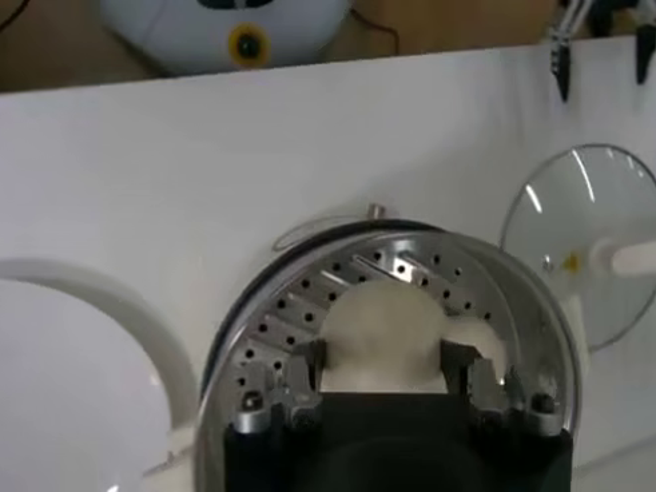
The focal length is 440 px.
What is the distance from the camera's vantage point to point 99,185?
448 millimetres

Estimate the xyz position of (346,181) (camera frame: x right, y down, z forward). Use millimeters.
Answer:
(22, -73, 504)

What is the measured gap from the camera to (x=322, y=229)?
50.5 centimetres

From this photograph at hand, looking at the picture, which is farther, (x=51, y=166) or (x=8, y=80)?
(x=8, y=80)

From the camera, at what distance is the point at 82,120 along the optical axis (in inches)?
17.25

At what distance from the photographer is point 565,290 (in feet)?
1.91

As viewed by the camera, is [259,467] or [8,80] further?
[8,80]

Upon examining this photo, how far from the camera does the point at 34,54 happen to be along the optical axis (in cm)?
104.3

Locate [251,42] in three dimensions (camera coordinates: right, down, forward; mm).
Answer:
(-158, -428, 948)

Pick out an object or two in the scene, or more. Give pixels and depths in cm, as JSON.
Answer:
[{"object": "perforated tray", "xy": [400, 264], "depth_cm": 36.9}]

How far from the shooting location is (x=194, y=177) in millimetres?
467

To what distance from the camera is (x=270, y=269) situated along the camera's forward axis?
1.103ft

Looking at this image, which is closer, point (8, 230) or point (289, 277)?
point (289, 277)

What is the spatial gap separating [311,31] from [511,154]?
2.069ft

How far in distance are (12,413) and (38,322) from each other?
96 mm

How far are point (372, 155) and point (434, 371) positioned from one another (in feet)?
1.08

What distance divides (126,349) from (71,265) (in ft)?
0.32

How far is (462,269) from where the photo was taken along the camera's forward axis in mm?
383
